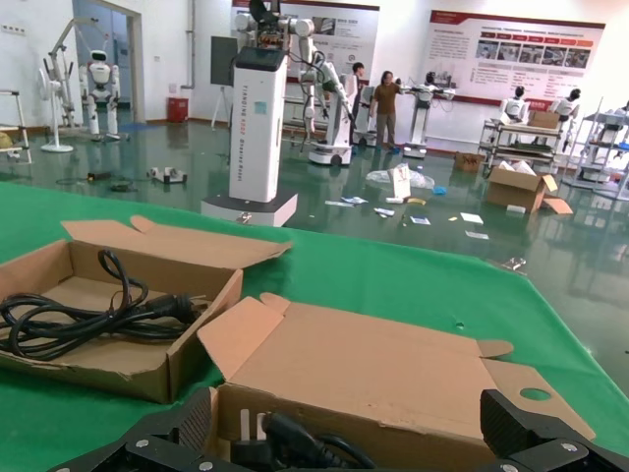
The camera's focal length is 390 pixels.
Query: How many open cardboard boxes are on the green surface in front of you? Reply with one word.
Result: Two
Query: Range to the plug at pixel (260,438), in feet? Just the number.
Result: 0.9
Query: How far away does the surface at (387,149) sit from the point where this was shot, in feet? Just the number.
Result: 21.7
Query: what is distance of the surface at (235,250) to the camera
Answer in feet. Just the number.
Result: 2.1
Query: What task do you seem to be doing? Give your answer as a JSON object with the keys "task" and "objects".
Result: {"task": "packing or unpacking black cables", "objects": ["black cables", "cardboard boxes"]}
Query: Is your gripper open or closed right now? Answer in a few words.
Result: It's open.
